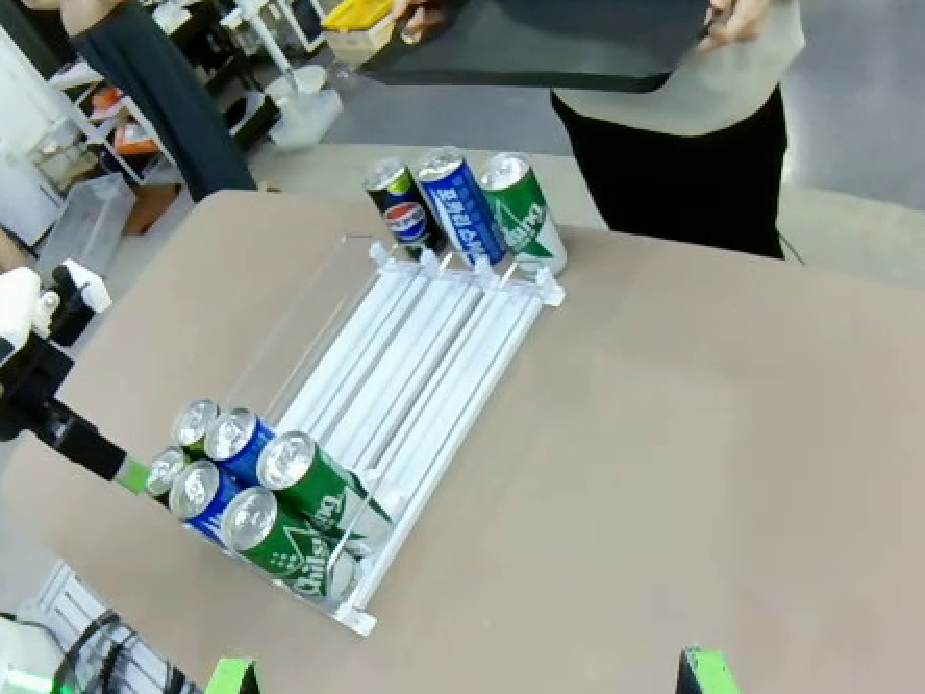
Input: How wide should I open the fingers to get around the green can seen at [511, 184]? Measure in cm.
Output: 5.0 cm.
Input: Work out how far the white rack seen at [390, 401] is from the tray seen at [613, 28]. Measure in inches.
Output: 16.9 in.
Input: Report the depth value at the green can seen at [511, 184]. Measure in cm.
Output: 66.4 cm.
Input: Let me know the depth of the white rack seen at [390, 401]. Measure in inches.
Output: 29.4 in.
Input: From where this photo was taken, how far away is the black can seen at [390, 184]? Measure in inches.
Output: 30.0 in.
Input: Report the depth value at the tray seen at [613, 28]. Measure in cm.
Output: 65.6 cm.
